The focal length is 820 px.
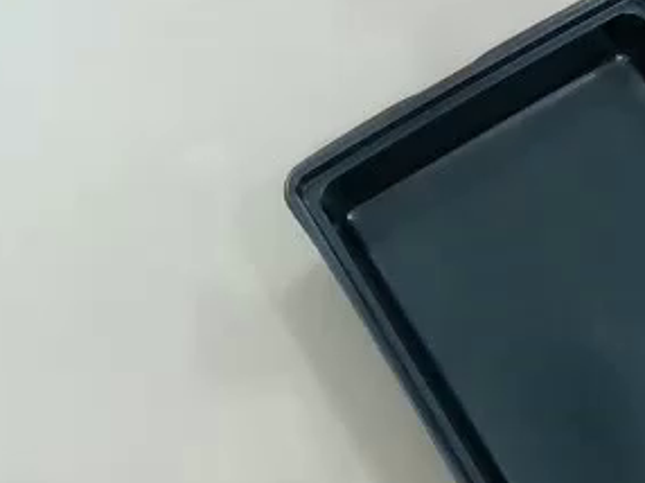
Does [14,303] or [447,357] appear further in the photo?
[14,303]

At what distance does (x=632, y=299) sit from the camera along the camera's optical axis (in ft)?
0.818

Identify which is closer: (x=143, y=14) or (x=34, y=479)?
(x=34, y=479)

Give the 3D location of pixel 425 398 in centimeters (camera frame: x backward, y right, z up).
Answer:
(-22.8, 2.9, -4.5)

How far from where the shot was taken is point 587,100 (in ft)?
0.873

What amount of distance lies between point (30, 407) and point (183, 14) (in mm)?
161

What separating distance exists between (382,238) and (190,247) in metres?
0.069

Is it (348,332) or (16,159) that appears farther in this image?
(16,159)

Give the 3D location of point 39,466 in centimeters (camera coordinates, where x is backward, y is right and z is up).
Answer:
(-28.1, -10.6, -8.2)

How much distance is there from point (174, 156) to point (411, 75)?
0.091 metres

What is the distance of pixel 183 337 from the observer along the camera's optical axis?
0.280 m

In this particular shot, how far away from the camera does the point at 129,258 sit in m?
0.290

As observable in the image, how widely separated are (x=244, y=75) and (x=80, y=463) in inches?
6.05

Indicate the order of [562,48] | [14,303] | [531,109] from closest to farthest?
[562,48]
[531,109]
[14,303]

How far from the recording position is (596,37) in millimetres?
252

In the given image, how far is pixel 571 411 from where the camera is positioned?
24.6cm

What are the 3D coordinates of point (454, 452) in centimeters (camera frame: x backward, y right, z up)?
(-22.3, 3.7, -6.0)

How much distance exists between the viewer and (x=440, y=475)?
25.1 centimetres

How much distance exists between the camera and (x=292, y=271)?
276 millimetres

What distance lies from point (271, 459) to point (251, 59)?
14.4 cm

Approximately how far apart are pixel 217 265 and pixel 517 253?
0.103 m

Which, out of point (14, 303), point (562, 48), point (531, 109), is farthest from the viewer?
point (14, 303)

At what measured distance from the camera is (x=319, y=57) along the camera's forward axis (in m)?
0.292
